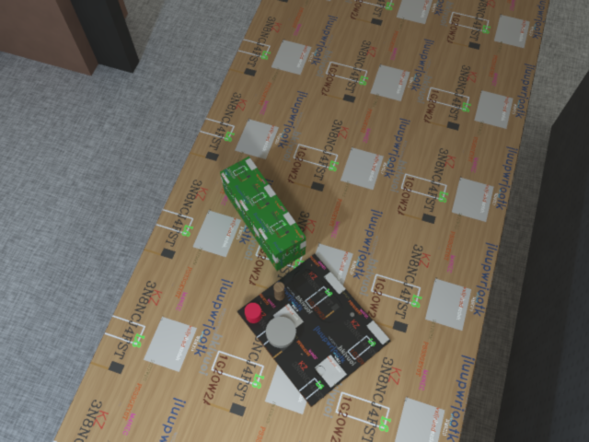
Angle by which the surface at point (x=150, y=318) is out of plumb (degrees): 90
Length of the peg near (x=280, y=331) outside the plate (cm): 1.5
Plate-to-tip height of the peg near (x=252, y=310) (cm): 2.9
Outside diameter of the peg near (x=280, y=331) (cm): 5.4
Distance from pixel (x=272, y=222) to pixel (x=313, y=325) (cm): 20.2
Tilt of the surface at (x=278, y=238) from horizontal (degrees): 0
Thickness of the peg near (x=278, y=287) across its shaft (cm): 1.9
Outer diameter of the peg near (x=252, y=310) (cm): 2.9
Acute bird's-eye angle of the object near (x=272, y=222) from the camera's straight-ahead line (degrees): 32
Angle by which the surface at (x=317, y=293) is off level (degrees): 0
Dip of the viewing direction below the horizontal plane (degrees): 65
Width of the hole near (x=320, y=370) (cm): 1.8
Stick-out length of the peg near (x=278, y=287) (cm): 4.8
